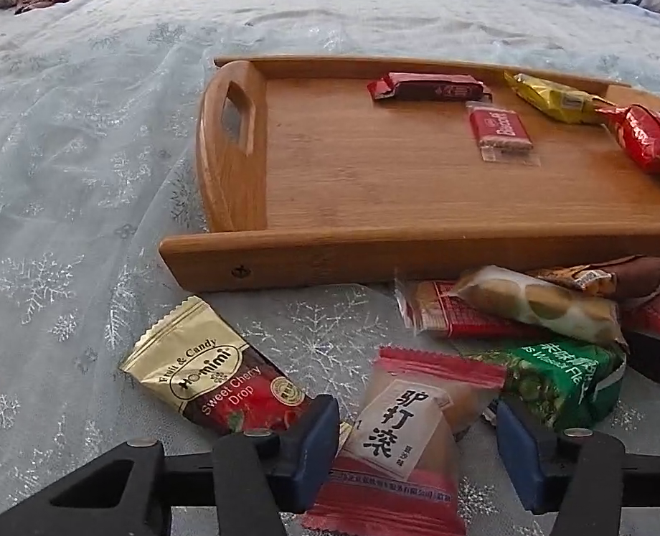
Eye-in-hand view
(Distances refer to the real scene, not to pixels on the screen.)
point (427, 106) distance from point (557, 7) - 820 mm.
point (557, 7) depth from viewpoint - 948 mm.
depth excess of point (403, 313) over point (264, 425) - 50 mm.
farther target (point (237, 485), point (427, 106)) - Point (427, 106).
